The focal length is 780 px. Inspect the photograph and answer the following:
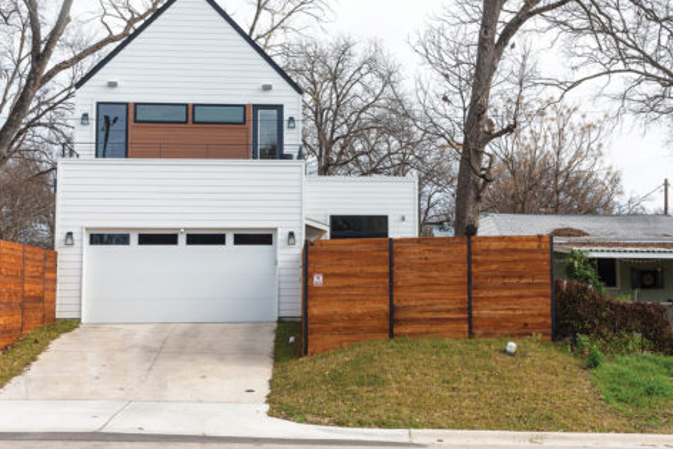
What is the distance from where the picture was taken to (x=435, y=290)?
15.1 m

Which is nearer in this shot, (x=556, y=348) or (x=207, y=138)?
(x=556, y=348)

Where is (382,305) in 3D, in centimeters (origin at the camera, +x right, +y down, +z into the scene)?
(91, 157, 1525)

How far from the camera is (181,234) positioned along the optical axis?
1959cm

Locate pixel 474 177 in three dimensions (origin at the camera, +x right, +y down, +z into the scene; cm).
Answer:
(329, -113, 1849)

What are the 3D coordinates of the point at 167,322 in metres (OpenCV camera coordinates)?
(-4.03, 2.35, 19.33)

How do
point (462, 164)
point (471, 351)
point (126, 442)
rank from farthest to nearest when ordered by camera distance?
point (462, 164)
point (471, 351)
point (126, 442)

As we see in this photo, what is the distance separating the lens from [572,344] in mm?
14419

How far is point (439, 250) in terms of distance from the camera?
49.8ft

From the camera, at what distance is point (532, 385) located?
40.6 ft

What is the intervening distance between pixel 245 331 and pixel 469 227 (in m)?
5.69

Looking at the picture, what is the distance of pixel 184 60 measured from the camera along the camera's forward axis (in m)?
21.5

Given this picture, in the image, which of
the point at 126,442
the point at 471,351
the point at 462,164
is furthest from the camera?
the point at 462,164

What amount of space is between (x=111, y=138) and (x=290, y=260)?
609cm

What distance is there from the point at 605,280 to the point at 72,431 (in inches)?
600

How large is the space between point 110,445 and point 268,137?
13.2 metres

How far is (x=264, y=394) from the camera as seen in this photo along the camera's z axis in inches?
523

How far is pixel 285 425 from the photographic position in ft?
36.5

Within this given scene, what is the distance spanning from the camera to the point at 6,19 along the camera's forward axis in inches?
979

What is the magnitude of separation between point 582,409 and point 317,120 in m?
28.2

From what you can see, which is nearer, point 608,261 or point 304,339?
point 304,339

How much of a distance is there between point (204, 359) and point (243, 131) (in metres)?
7.87

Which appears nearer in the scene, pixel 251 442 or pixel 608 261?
pixel 251 442
